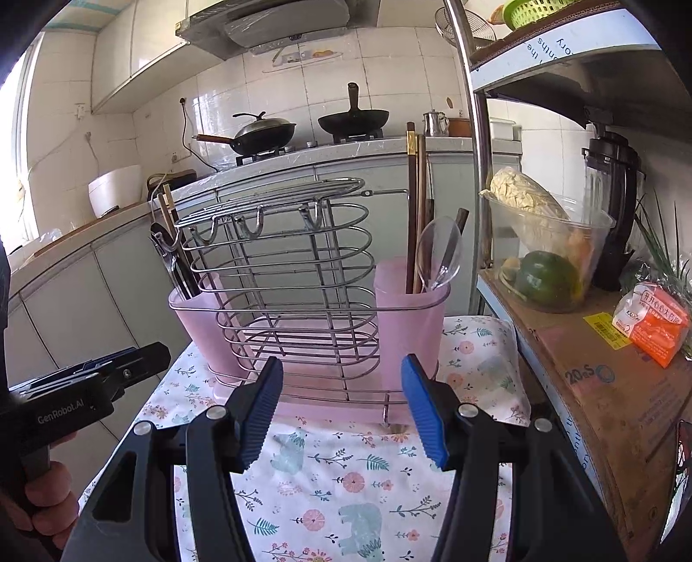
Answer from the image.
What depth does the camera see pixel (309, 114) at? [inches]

Pixel (309, 114) sits about 46.8 in away.

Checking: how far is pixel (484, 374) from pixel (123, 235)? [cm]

Best guess: 118.9 cm.

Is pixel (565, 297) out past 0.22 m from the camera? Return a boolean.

true

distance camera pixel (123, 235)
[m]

About 0.760 m from the camera.

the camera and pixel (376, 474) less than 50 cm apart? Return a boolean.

true

